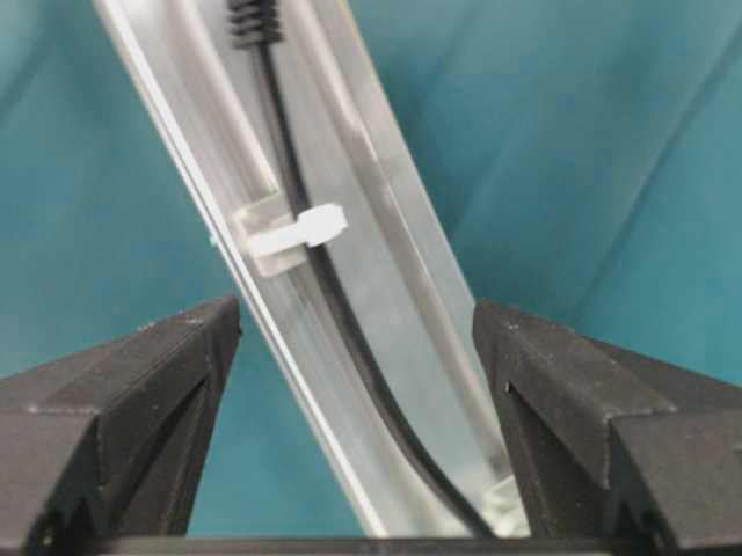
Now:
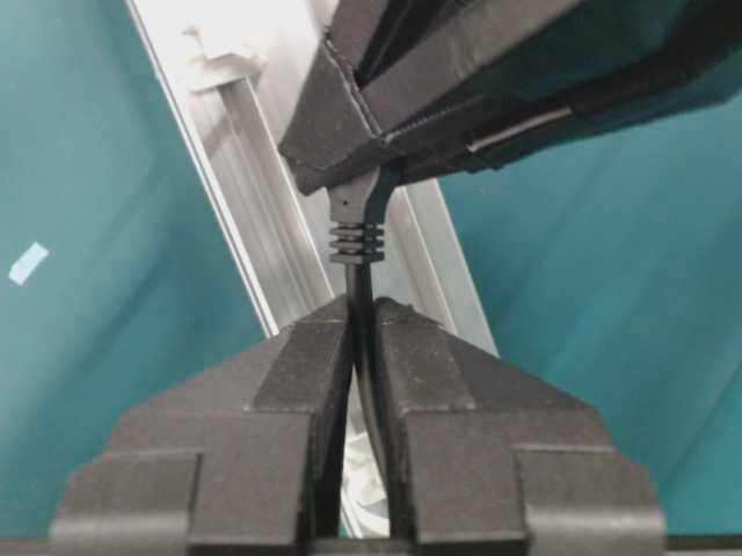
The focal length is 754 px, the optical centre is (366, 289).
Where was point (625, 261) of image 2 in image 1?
[524, 48]
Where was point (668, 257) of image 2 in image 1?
[568, 44]
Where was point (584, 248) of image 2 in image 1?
[480, 36]
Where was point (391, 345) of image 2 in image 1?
on the gripper
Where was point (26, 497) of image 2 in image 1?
out of view
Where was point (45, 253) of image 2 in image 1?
out of view
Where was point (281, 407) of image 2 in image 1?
on the gripper
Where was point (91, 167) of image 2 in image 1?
out of view
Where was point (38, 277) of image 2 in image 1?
out of view
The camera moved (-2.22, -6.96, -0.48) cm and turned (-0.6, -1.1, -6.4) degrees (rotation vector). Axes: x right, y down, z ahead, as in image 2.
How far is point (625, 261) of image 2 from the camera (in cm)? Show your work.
In image 1: (524, 48)
Lens distortion: small
With the camera's turn undone = (524, 48) rotated by (0.6, 1.1, 6.4) degrees = (566, 58)
Parallax in y = 58 - 261 = -203 px
Pixels from centre = 58 - 289 = -231 px
Depth = (focal length · move down - pixels from centre · move ahead) / parallax = (754 · (-6.96) - (-231) · (-0.48)) / (-203) = (-5247.84 - 110.88) / (-203) = -5358.72 / (-203) = 26.4 cm
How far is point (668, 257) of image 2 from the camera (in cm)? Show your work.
In image 1: (568, 44)
Lens distortion: small
With the camera's turn undone = (568, 44) rotated by (0.6, 1.1, 6.4) degrees = (611, 59)
Parallax in y = 59 - 257 = -198 px
Pixels from centre = 59 - 289 = -230 px
Depth = (focal length · move down - pixels from centre · move ahead) / parallax = (754 · (-6.96) - (-230) · (-0.48)) / (-198) = (-5247.84 - 110.4) / (-198) = -5358.24 / (-198) = 27.1 cm
